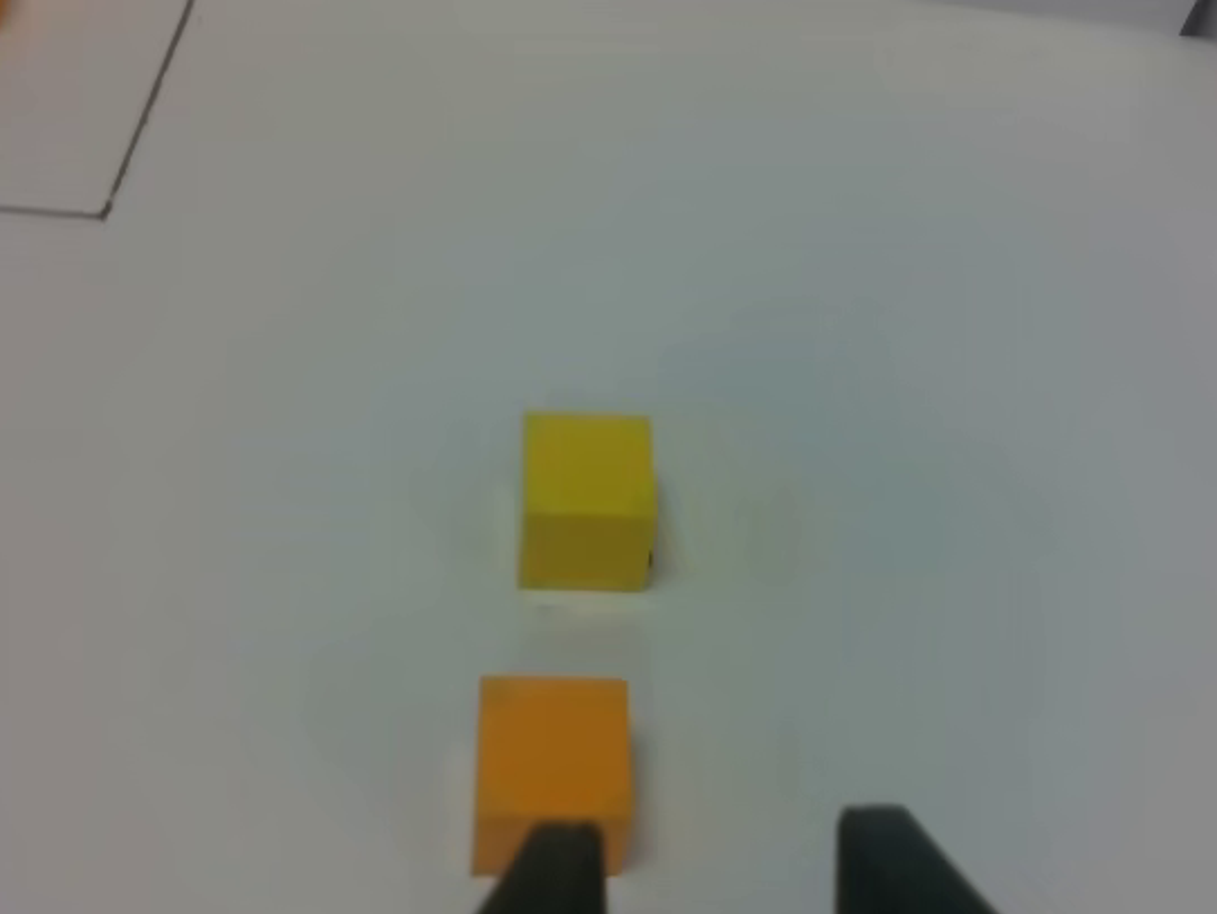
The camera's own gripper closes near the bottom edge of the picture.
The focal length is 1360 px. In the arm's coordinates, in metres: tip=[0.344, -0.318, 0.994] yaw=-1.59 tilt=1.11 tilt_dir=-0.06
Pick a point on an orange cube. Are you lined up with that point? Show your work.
Orange cube: at (551, 755)
Spot straight below the gripper: below the image
Gap right in the image ≈ -0.005 m
Gap up in the image ≈ 0.134 m
Image right, in the arm's axes = (cos(yaw), sin(yaw)) = (cos(-1.59), sin(-1.59)) = (-0.019, -1.000)
Image up, in the arm's axes = (-sin(yaw), cos(yaw)) = (1.000, -0.019)
Move = gap right × image right + gap up × image up = -0.005 × (-0.019, -1.000) + 0.134 × (1.000, -0.019) = (0.134, 0.002) m
Target = tip + move = (0.344, -0.318) + (0.134, 0.002) = (0.478, -0.316) m
Distance to move = √(0.134² + 0.002²) = 0.134 m
Lined up (within 0.02 m)? 0.134 ≥ 0.02, so no
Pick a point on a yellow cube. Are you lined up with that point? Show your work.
Yellow cube: at (589, 497)
Spot straight below the gripper: below the image
Gap right in the image ≈ 0.003 m
Gap up in the image ≈ 0.219 m
Image right, in the arm's axes = (cos(yaw), sin(yaw)) = (cos(-1.59), sin(-1.59)) = (-0.019, -1.000)
Image up, in the arm's axes = (-sin(yaw), cos(yaw)) = (1.000, -0.019)
Move = gap right × image right + gap up × image up = 0.003 × (-0.019, -1.000) + 0.219 × (1.000, -0.019) = (0.219, -0.007) m
Target = tip + move = (0.344, -0.318) + (0.219, -0.007) = (0.563, -0.325) m
Distance to move = √(0.219² + (-0.007)²) = 0.219 m
Lined up (within 0.02 m)? 0.219 ≥ 0.02, so no
